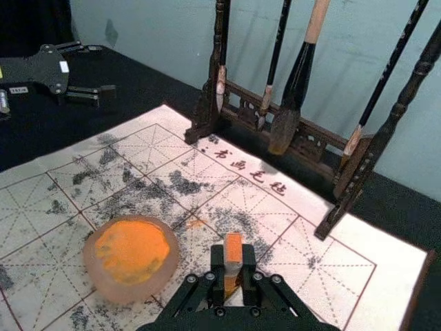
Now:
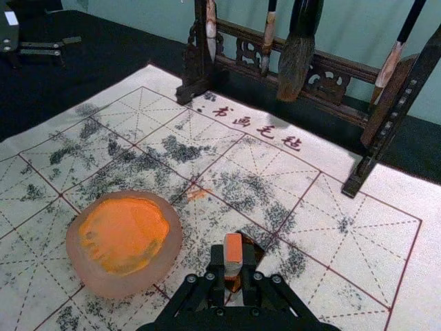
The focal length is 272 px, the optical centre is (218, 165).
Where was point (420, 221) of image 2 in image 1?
[375, 265]
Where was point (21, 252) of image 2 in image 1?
[44, 257]
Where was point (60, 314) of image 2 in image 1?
[73, 311]
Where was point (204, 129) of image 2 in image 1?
[206, 168]
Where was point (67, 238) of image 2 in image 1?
[84, 249]
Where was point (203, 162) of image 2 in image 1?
[202, 196]
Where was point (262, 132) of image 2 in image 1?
[254, 175]
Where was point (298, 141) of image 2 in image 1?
[283, 186]
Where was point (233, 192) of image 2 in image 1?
[225, 225]
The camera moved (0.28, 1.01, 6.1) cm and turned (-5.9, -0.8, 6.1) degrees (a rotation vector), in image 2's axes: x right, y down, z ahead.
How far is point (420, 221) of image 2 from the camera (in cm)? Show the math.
Same point in image 1: (375, 265)
Lens distortion: small
Corrected for the turn = (375, 265) rotated by (5.9, 0.8, -6.1) degrees = (384, 218)
Parallax in x = 384 - 420 = -36 px
Pixels from centre = 384 - 218 = 166 px
Depth = (focal length · move right - pixels from centre · move ahead) / parallax = (272 · 0.28 - 166 · 6.1) / (-36) = (76.16 - 1012.6) / (-36) = -936.44 / (-36) = 26.0 cm
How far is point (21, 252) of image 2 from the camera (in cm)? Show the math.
Same point in image 1: (44, 257)
Lens distortion: small
Corrected for the turn = (44, 257) rotated by (5.9, 0.8, -6.1) degrees = (64, 243)
Parallax in x = 64 - 21 = 43 px
Pixels from centre = 64 - 218 = -154 px
Depth = (focal length · move right - pixels from centre · move ahead) / parallax = (272 · 0.28 - (-154) · 6.1) / 43 = (76.16 - (-939.4)) / 43 = 1015.56 / 43 = 23.6 cm
